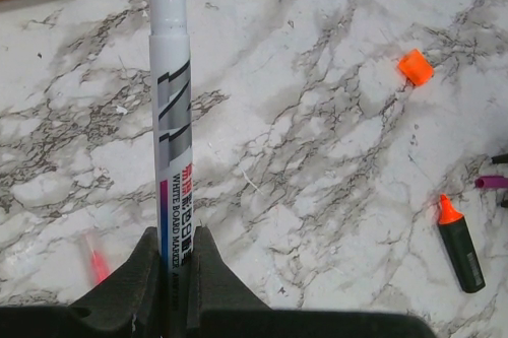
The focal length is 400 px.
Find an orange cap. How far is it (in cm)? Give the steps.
Location: (414, 65)
Endpoints: (405, 55), (427, 81)
Apparent size = sqrt((427 - 405)**2 + (81 - 55)**2) = 34 px
True size ~ 3.4 cm
Depth = focal length * true size / apparent size = 400 * 3.4 / 34 = 40.0 cm
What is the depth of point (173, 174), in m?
0.103
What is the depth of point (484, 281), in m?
0.385
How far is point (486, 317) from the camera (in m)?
0.395
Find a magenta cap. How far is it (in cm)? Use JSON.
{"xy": [488, 181], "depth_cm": 41.7}
